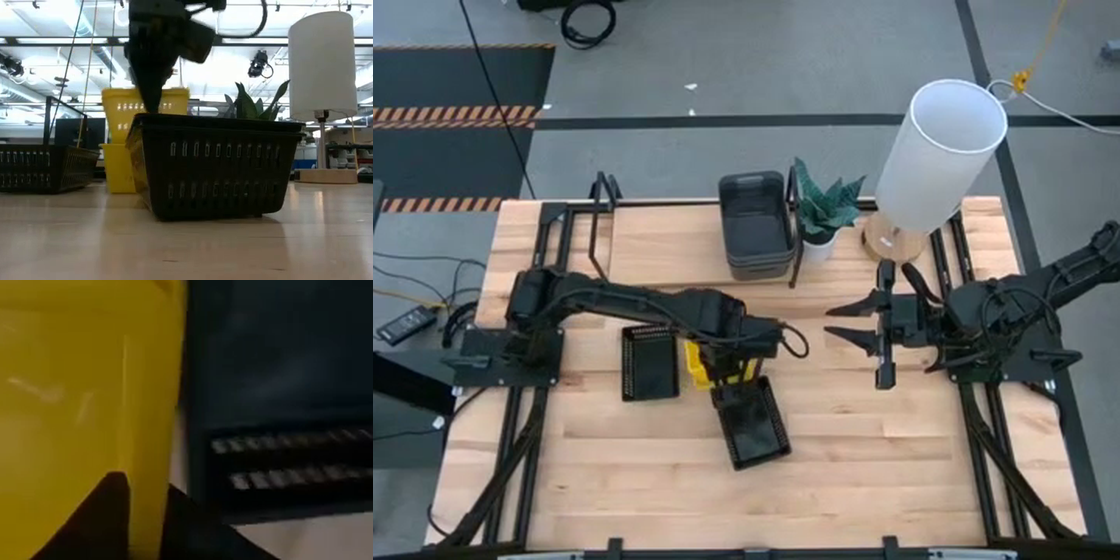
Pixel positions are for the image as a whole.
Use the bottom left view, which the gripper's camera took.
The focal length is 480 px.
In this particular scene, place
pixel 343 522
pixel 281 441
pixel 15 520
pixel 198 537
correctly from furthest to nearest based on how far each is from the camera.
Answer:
1. pixel 343 522
2. pixel 281 441
3. pixel 15 520
4. pixel 198 537

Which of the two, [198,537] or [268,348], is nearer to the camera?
[198,537]

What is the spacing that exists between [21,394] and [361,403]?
0.147 metres

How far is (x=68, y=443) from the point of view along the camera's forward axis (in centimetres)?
16.7

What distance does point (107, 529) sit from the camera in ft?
0.247

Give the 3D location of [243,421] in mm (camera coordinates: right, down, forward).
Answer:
(23, 1, 212)

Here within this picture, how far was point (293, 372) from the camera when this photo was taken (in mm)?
214

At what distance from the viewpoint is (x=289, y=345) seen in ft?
0.690

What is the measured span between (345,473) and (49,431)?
10.5 cm

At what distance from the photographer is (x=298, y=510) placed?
0.162 meters

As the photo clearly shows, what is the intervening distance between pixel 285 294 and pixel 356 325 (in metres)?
0.035

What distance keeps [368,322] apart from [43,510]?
0.504ft

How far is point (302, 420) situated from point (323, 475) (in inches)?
1.71

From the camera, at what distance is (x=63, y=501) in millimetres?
169

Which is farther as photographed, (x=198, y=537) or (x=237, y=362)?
(x=237, y=362)

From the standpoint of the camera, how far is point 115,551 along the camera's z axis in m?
0.069

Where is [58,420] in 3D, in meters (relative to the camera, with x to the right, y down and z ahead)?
(-0.046, 0.000, 0.166)

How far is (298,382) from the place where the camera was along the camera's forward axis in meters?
0.216

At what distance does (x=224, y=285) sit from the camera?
0.195 m

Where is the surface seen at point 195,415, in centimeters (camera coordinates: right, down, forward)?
(0.3, -0.2, 20.0)

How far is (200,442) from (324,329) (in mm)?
72

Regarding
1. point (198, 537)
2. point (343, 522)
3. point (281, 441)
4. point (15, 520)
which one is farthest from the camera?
point (343, 522)

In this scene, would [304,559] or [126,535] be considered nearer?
[126,535]
